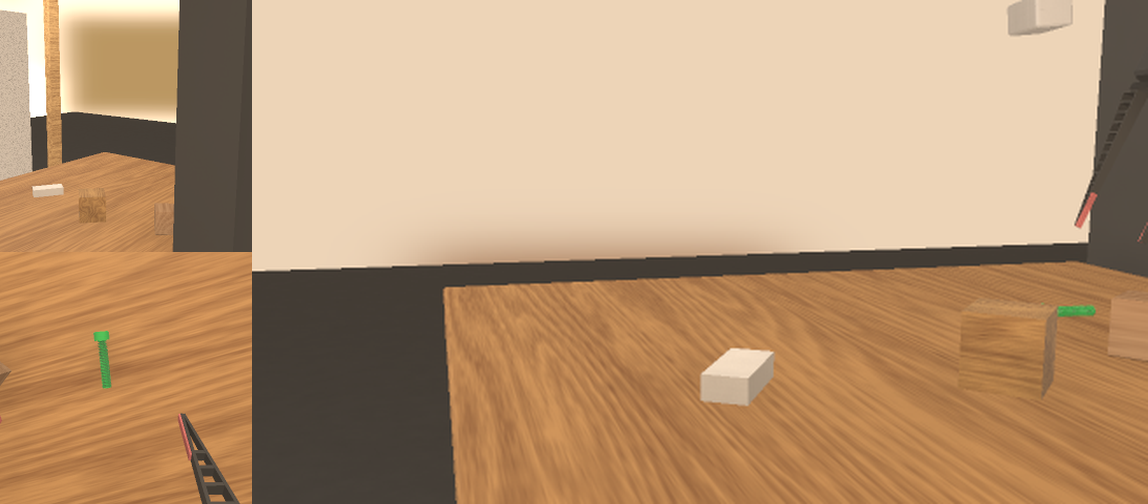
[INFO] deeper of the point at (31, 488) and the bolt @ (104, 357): The point at (31, 488)
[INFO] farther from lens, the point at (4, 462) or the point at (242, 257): The point at (4, 462)
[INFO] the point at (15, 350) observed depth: 21.0 centimetres
